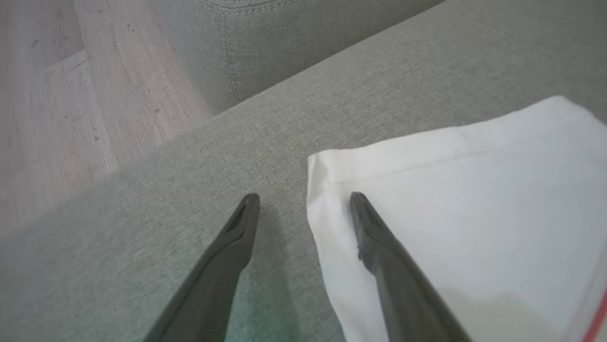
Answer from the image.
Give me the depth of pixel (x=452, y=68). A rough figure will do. Pixel (x=452, y=68) sits about 13 cm away.
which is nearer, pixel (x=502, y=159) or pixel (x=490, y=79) I'd say pixel (x=502, y=159).
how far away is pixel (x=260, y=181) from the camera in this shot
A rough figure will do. Depth: 11 cm.
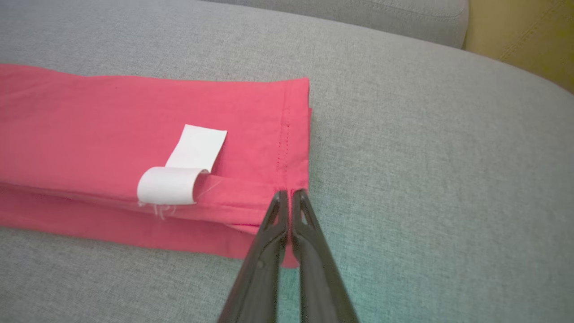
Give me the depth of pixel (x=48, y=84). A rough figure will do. Pixel (x=48, y=84) sits about 16 cm away.
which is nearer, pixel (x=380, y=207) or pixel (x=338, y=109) I'd say pixel (x=380, y=207).
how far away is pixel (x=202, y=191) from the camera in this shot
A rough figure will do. Depth: 12 cm.
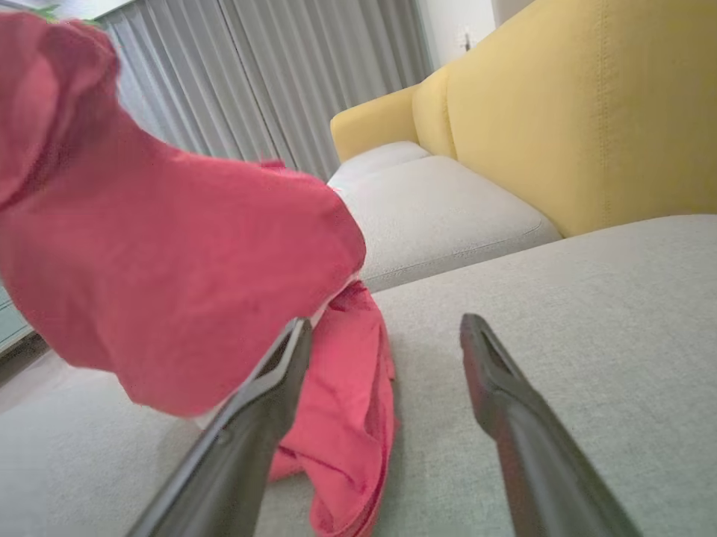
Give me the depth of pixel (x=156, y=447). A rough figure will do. Pixel (x=156, y=447) sits about 29 cm away.
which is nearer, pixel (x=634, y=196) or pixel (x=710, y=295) I'd say pixel (x=710, y=295).
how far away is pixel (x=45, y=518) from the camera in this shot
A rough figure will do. Depth: 26 cm.
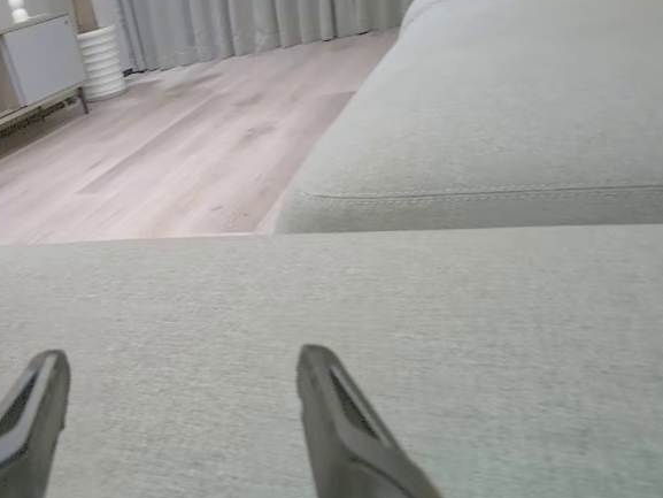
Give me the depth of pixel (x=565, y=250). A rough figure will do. Pixel (x=565, y=250) sits about 31 cm away.
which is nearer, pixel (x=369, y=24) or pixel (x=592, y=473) I'd say pixel (x=592, y=473).
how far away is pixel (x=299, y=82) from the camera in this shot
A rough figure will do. Depth: 261 cm.
